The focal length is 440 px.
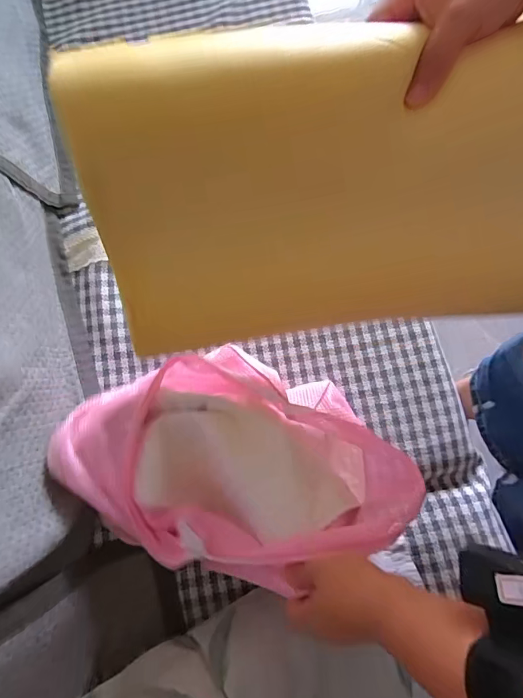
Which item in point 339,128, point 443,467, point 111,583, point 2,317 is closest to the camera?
point 339,128

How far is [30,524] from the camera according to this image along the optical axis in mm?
458

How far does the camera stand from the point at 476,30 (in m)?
0.291

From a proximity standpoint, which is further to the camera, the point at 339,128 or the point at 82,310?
the point at 82,310

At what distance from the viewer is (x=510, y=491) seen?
0.738 meters

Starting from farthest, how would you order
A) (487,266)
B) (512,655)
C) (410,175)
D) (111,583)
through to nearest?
(111,583) > (487,266) > (410,175) > (512,655)

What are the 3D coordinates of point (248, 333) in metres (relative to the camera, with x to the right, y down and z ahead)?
(-0.015, -0.018, 0.450)

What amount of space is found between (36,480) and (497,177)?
1.822 feet

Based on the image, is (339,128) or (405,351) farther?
(405,351)

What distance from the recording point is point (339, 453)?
588mm

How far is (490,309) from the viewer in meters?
0.475

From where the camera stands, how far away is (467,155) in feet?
1.196

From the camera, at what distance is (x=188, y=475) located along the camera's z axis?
18.78 inches

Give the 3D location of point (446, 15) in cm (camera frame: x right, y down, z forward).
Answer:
(12.4, -22.4, 28.1)

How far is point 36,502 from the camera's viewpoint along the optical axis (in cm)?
47.8

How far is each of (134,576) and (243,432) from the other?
0.799ft

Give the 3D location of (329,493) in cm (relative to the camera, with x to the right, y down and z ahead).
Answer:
(6.9, 14.7, 47.1)

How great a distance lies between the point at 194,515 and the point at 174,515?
2.5 cm

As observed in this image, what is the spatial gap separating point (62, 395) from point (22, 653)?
0.274m

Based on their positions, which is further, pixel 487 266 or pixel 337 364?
pixel 337 364

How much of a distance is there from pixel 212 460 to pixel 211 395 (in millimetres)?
78

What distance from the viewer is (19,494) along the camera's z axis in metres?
0.460

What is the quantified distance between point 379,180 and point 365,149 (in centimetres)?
3.4
